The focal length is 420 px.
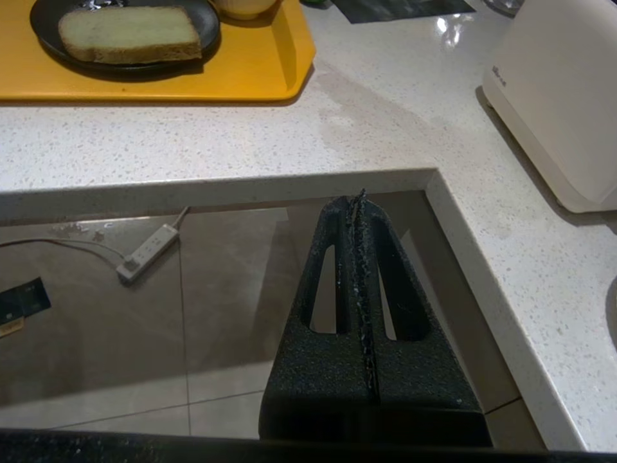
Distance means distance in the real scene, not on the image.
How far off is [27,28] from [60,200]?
23.7cm

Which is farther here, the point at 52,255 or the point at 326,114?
the point at 52,255

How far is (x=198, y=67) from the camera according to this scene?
46.7 cm

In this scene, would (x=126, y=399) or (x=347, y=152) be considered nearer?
(x=347, y=152)

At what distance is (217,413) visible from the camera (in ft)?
3.418

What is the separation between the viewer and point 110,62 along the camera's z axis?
1.364 feet

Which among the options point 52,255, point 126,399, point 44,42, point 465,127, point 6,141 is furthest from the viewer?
point 52,255

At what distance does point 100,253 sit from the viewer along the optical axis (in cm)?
123.6

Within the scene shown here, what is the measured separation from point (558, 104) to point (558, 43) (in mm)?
58

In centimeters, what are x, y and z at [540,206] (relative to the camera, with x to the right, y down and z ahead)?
(24.5, -2.6, 43.4)

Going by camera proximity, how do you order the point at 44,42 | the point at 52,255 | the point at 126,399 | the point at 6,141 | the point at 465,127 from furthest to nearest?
the point at 52,255, the point at 126,399, the point at 465,127, the point at 44,42, the point at 6,141

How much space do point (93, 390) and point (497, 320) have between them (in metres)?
1.004

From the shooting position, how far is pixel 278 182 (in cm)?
40.3

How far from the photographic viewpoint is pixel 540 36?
16.41 inches

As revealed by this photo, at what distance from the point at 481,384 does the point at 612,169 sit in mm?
249

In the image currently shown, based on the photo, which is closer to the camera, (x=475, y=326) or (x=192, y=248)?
(x=475, y=326)

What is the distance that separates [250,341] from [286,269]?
258 mm

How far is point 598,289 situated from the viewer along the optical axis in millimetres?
383

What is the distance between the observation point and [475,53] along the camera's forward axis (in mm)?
599

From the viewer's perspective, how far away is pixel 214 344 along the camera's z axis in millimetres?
1139

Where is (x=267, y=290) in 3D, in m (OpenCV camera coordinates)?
(-0.124, 0.179, 1.259)

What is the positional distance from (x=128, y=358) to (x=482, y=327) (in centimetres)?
94.8

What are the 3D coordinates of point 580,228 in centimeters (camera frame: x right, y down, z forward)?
(28.2, -0.3, 42.5)
